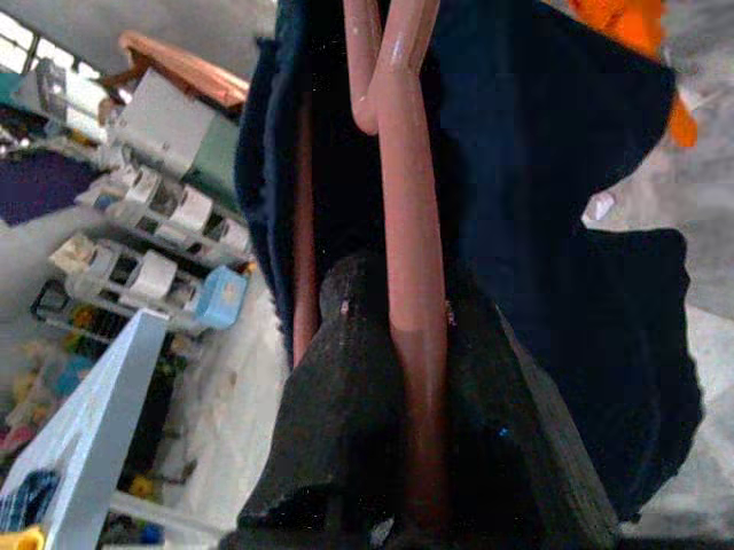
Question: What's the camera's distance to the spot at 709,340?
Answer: 76.7 cm

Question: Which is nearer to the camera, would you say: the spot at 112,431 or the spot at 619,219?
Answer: The spot at 112,431

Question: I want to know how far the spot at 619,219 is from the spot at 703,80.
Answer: 31.9 cm

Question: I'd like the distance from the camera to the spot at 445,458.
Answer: 6.0 cm

